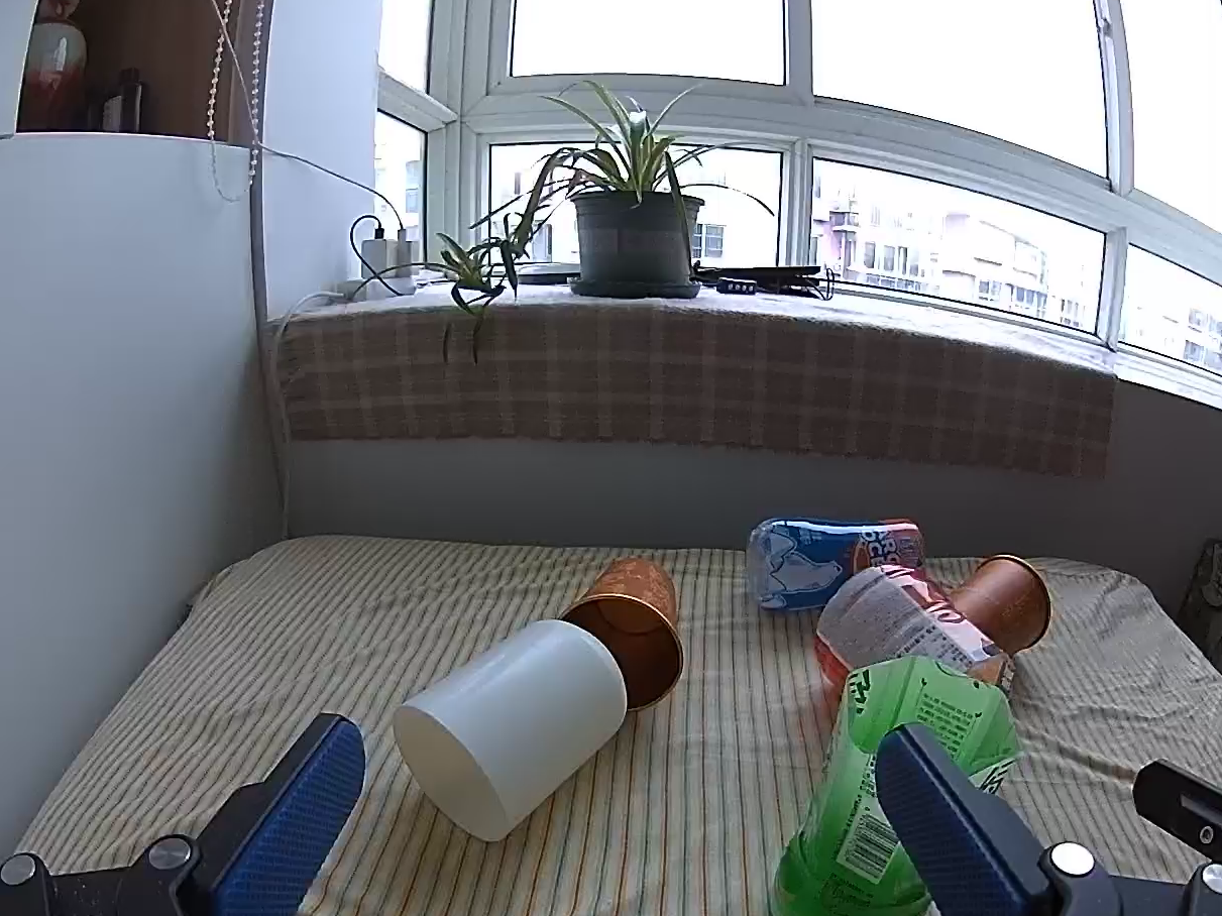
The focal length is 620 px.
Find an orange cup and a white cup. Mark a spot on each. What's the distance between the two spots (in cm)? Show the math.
Orange cup: at (630, 624), depth: about 33.6 cm
White cup: at (512, 725), depth: about 24.2 cm
Offset in the image plane: about 5.8 cm
Depth offset = 33.6 - 24.2 = 9.4 cm
Distance = sqrt(offset in the image plane^2 + depth offset^2) = sqrt(5.8^2 + 9.4^2) = 11.0 cm
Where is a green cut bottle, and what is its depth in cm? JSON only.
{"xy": [844, 869], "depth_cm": 17.4}
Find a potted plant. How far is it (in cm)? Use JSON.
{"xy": [638, 234], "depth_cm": 58.0}
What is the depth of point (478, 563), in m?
0.49
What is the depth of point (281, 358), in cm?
54.9
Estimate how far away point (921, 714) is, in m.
0.19
